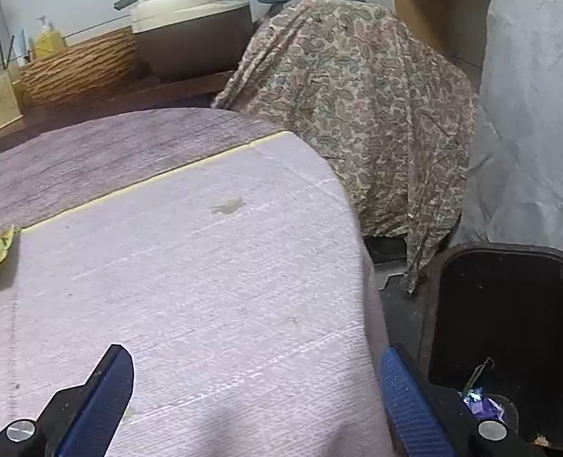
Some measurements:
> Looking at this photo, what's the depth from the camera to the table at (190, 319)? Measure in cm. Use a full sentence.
In this image, the depth of the table at (190, 319) is roughly 21.5 centimetres.
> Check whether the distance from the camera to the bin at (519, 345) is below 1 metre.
yep
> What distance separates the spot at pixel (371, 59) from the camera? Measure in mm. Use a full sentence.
Looking through the camera, the spot at pixel (371, 59) is about 767 millimetres away.
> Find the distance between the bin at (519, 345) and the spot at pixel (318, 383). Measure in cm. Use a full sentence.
Between the bin at (519, 345) and the spot at pixel (318, 383), the distance is 47.9 centimetres.
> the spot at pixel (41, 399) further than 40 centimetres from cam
nope
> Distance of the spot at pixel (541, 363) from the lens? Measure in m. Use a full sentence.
The camera is separated from the spot at pixel (541, 363) by 0.473 metres.
